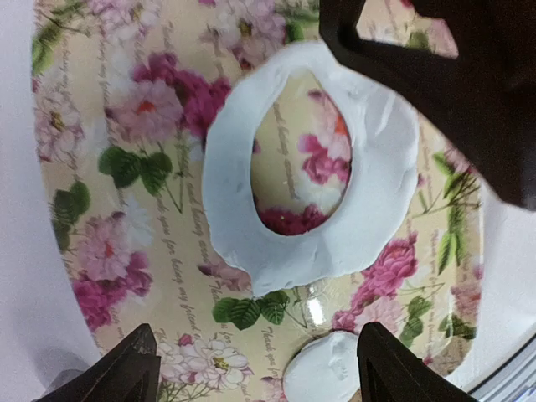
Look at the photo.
Operator: Estimate how far the dough seen at <231, 167> sits to the left or right of the gripper tips.
Robot: It comes to 1.3 cm to the left.
Operator: how far is the floral tray seen at <109, 126> away from the gripper tips
Robot: The fingertips are 11.4 cm from the floral tray seen at <109, 126>.
Operator: how far till the fingertips are even with the dough seen at <231, 167>
Robot: About 5.4 cm along the axis.
